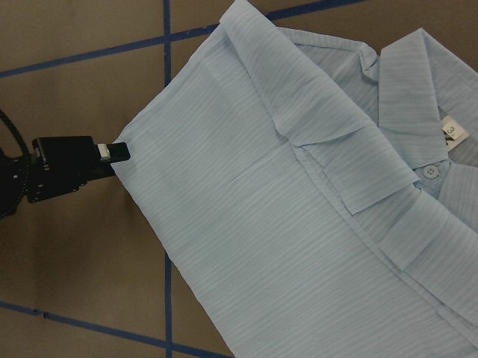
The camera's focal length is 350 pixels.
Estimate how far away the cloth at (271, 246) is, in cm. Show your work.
True span: about 27.4 cm
Endpoints: (201, 303), (394, 148)
Span in the image = sqrt((394 - 201)^2 + (303 - 148)^2) = 248 px
Distance = focal length * true span / span in the image = 350 * 27.4 / 248 = 38.7 cm
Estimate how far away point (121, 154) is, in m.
0.42
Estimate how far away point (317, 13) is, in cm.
35.9
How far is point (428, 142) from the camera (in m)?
0.32
